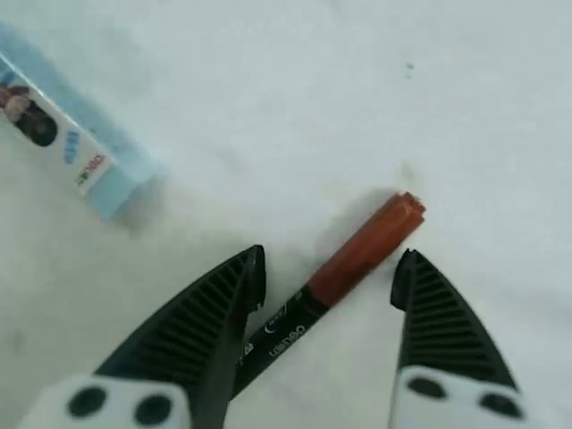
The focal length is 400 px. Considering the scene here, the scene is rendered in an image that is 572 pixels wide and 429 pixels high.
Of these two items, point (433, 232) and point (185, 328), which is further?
point (433, 232)

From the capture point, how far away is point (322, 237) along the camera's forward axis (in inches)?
5.10

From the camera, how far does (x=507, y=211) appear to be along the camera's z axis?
0.412 ft

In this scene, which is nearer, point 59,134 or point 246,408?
point 59,134

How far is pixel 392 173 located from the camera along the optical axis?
12.4 cm

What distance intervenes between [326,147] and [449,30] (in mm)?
47

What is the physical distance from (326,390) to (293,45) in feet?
0.382

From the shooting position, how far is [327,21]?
11.4 cm

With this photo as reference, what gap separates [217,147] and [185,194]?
0.018 m

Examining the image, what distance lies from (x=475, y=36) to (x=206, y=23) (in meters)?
0.076

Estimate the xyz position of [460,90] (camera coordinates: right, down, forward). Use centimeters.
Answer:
(4.8, -3.6, 11.7)

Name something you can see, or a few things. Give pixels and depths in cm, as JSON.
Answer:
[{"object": "red-capped black pen", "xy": [366, 242], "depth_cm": 12.2}]

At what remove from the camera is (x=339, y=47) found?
0.379ft

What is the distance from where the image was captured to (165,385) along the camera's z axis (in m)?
0.077

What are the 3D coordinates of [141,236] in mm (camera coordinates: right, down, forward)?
(-50, 7, 131)

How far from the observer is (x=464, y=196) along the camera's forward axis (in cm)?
12.5

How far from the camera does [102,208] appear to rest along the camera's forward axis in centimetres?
11.5
